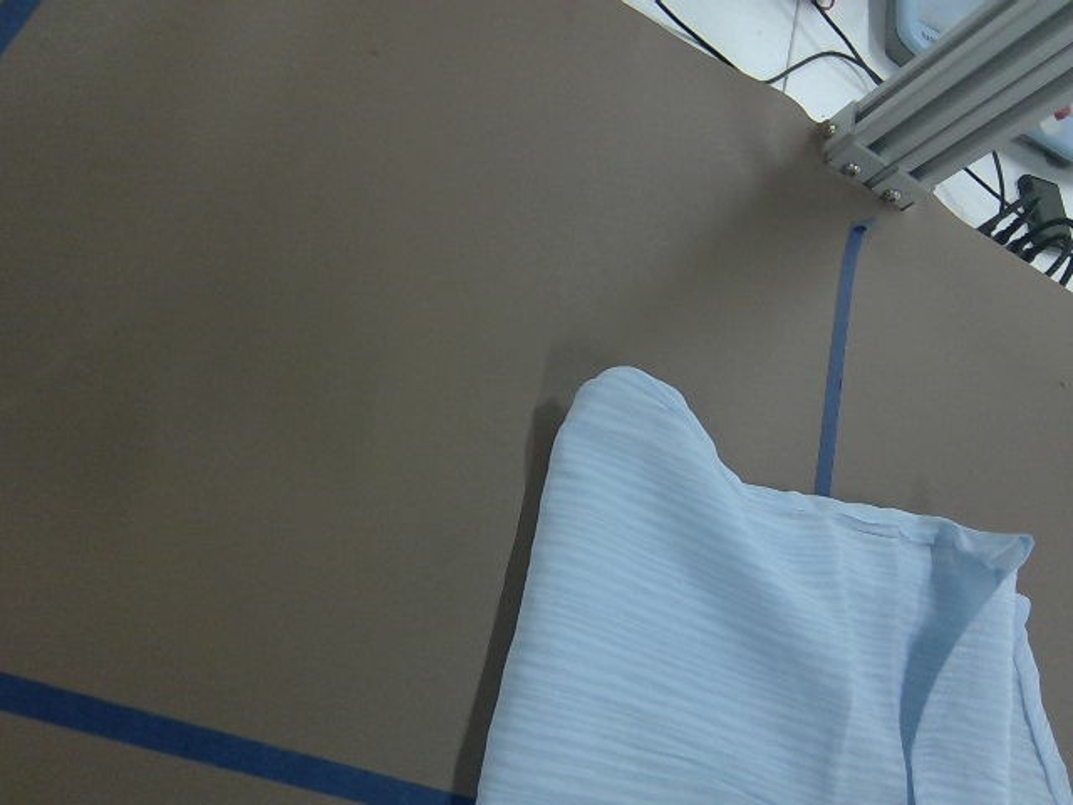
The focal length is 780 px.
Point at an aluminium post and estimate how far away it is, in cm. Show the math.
Location: (939, 119)
Opposite edges: (930, 50), (993, 149)
Span in the image = √((993 - 930)² + (149 - 50)²) = 117 px
True span ≈ 6.3 cm
Distance = focal length × true span / span in the image = 780 × 6.3 / 117 = 42.0 cm
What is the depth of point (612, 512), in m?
0.326
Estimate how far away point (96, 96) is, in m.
0.292
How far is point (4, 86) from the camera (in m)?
0.279
